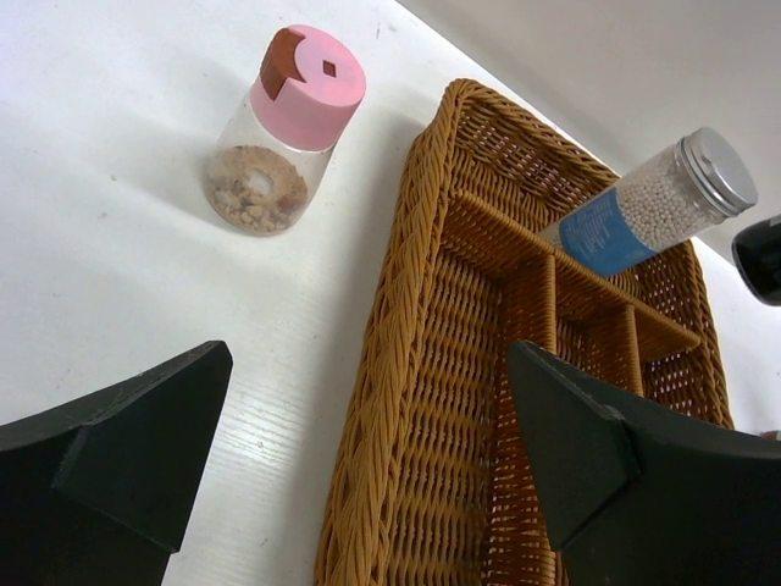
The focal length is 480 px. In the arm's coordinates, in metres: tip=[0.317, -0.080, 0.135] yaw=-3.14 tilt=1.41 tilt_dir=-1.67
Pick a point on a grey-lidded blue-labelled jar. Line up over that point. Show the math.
Grey-lidded blue-labelled jar: at (696, 186)
Spot straight below the gripper: (247, 431)
Offset right in the image ≈ 0.208 m
Offset up in the image ≈ 0.139 m
Image right, in the arm's axes = (cos(yaw), sin(yaw)) = (cos(-3.14), sin(-3.14)) = (-1.000, -0.002)
Image up, in the arm's axes = (-sin(yaw), cos(yaw)) = (0.002, -1.000)
Move = offset right * image right + offset up * image up = 0.208 * (-1.000, -0.002) + 0.139 * (0.002, -1.000) = (-0.208, -0.139) m
New position = tip + move = (0.317, -0.080) + (-0.208, -0.139) = (0.109, -0.219) m
Distance to move = sqrt((-0.208)^2 + (-0.139)^2) = 0.250 m
Lined up to begin with (within 0.02 m)? 0.250 >= 0.02, so no
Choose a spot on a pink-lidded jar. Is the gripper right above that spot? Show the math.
Pink-lidded jar: at (266, 167)
Spot straight below the gripper: (247, 431)
Offset right in the image ≈ -0.024 m (measured parallel to the ground, though from here the point appears right of the landing spot)
Offset up in the image ≈ 0.119 m
Image right, in the arm's axes = (cos(yaw), sin(yaw)) = (cos(-3.14), sin(-3.14)) = (-1.000, -0.002)
Image up, in the arm's axes = (-sin(yaw), cos(yaw)) = (0.002, -1.000)
Move = offset right * image right + offset up * image up = -0.024 * (-1.000, -0.002) + 0.119 * (0.002, -1.000) = (0.024, -0.119) m
New position = tip + move = (0.317, -0.080) + (0.024, -0.119) = (0.341, -0.199) m
Distance to move = sqrt(0.024^2 + (-0.119)^2) = 0.121 m
Lined up (within 0.02 m)? 0.121 >= 0.02, so no
